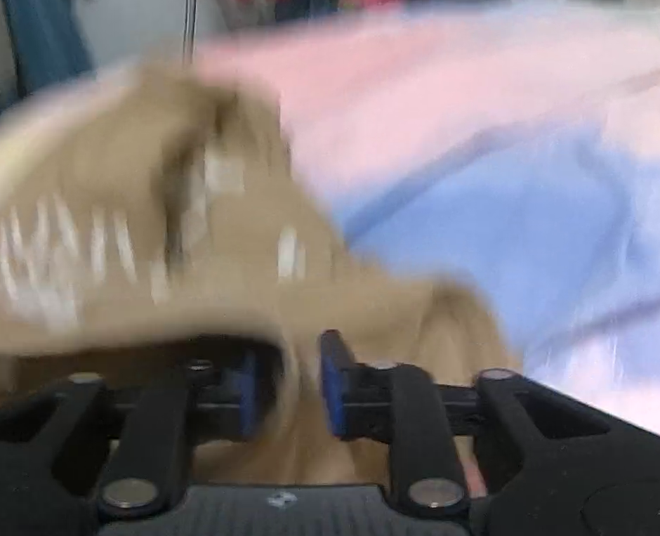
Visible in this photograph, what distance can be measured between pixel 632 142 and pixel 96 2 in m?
1.670

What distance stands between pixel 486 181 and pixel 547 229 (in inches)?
2.37

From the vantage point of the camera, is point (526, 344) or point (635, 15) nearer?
point (526, 344)

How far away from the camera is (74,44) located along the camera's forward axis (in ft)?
4.758

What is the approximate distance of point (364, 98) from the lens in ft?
1.348

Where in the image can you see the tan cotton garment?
(108, 233)

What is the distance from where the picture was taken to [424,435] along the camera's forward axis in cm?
7.4

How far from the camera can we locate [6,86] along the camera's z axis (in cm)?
121.3

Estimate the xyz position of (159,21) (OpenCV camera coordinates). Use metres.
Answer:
(-0.547, -0.795, 1.484)

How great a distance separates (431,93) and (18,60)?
4.713 feet

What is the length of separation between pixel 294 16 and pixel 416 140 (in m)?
1.103

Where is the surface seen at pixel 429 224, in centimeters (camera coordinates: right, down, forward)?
(5.9, -2.5, 30.3)

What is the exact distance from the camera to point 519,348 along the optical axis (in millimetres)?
224

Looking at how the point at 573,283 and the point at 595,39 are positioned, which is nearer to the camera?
the point at 573,283

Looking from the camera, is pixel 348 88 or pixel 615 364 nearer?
pixel 615 364

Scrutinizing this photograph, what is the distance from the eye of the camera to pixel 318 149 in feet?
1.223

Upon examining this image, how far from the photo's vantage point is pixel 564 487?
0.060 metres

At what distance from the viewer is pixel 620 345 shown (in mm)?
214
